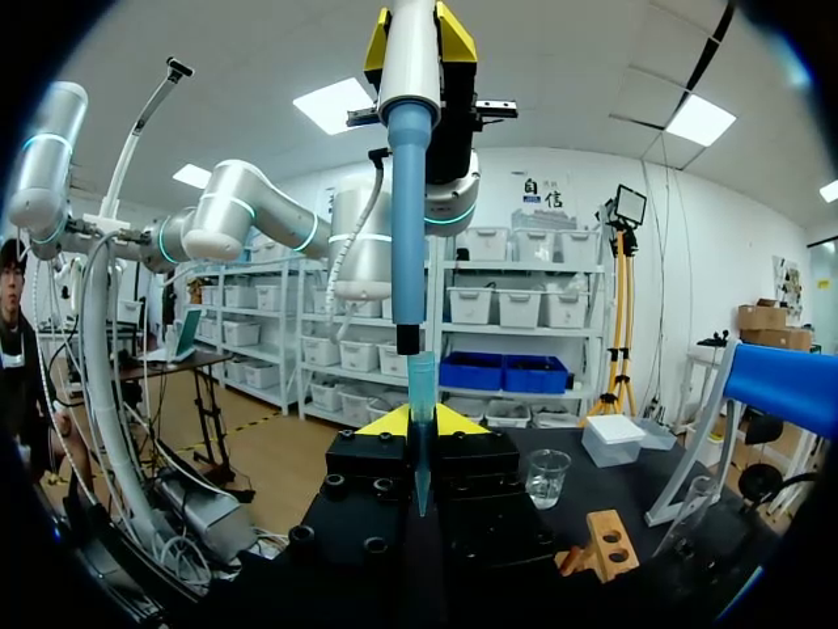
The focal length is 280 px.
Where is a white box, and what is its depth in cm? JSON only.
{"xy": [469, 302], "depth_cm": 174.9}
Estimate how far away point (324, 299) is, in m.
2.179
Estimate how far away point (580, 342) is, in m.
2.049
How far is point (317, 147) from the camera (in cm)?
238.4
